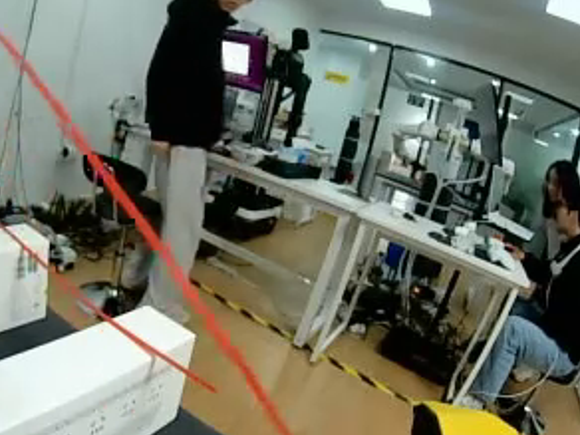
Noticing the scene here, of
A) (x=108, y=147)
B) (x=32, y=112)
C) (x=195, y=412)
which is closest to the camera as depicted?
(x=195, y=412)

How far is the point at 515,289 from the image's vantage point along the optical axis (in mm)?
1456

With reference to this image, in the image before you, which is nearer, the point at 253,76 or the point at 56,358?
the point at 56,358

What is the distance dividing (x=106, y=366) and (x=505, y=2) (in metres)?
4.22

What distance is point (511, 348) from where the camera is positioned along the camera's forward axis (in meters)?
1.63

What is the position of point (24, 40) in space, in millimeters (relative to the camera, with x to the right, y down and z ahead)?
(-1576, -1145, 2060)

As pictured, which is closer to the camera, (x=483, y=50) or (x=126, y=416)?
(x=126, y=416)

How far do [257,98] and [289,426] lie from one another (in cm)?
246.5

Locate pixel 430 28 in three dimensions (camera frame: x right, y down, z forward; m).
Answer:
(1.935, -2.361, 4.831)

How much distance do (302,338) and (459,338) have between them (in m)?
1.29

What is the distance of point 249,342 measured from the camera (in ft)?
6.29

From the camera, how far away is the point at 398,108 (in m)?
5.65

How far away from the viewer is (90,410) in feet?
0.82

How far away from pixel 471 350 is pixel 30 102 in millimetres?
3005

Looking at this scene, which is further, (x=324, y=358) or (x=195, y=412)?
(x=324, y=358)

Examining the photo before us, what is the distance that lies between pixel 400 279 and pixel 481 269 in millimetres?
1419

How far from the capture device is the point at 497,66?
5025 mm

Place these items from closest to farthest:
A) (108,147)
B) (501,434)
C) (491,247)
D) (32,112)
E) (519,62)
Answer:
(501,434) → (491,247) → (32,112) → (108,147) → (519,62)

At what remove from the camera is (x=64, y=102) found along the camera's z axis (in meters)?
2.52

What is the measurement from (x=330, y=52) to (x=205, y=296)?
4613 millimetres

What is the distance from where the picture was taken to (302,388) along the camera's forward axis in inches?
67.10

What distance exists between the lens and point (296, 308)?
2.38 metres

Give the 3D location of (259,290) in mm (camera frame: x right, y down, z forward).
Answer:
(-175, 431, 2448)
